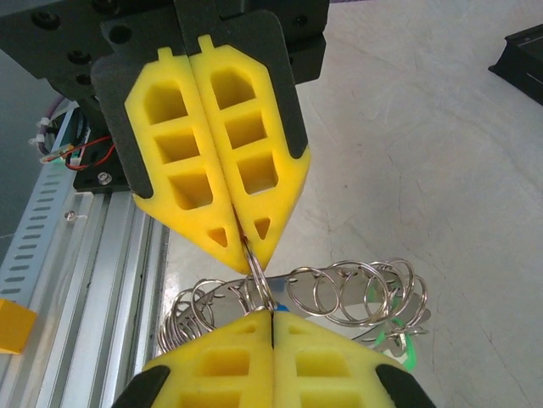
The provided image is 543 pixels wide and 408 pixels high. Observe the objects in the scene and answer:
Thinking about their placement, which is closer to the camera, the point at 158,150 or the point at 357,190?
the point at 158,150

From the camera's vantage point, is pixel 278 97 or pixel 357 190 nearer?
pixel 278 97

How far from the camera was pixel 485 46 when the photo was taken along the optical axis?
0.456 m

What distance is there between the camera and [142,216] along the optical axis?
0.330 metres

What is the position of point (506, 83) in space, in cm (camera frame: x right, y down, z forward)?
(29.7, -15.0, 40.9)

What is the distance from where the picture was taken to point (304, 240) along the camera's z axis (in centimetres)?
30.4

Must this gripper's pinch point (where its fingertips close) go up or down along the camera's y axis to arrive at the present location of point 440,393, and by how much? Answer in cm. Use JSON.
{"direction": "down", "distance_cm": 9.7}

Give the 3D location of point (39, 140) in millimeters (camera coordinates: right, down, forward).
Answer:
(-273, -77, 395)

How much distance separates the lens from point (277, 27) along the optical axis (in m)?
0.088

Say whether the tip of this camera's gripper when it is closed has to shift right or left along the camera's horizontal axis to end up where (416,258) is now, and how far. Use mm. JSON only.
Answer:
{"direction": "right", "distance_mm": 127}

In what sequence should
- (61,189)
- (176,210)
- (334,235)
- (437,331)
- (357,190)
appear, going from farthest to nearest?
(61,189) > (357,190) > (334,235) > (437,331) > (176,210)

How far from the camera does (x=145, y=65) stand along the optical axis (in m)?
0.088

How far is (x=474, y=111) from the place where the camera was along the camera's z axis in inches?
15.14

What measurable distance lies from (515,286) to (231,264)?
0.911ft

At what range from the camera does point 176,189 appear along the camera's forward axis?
9.3cm

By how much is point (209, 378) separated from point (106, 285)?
26.9 cm

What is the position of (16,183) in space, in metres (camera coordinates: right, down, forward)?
(-0.277, -0.024, 0.365)

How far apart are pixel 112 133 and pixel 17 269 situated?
0.972 feet

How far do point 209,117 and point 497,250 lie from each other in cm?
29.9

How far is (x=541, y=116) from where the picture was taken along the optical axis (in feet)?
1.229

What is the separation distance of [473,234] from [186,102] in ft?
0.979

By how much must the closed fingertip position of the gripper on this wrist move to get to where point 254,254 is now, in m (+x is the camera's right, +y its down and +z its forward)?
(-0.005, -0.021, 0.003)

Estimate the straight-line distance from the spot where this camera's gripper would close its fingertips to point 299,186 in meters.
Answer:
0.041

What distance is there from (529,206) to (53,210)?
1.525ft

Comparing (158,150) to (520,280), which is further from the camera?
(520,280)

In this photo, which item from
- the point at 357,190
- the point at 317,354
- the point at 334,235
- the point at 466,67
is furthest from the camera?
the point at 466,67

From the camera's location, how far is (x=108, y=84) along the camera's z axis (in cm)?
8.7
